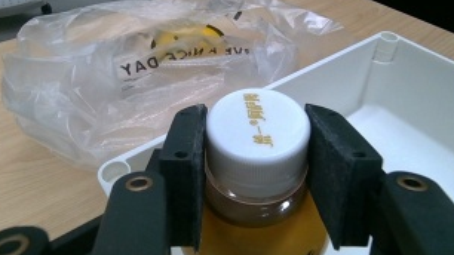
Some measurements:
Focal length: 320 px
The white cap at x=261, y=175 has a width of 1.0 in.
